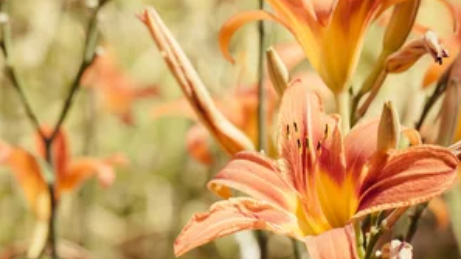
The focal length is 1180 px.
The distance from the camera to the lily petal at pixel [233, 222] is 38.8 cm.
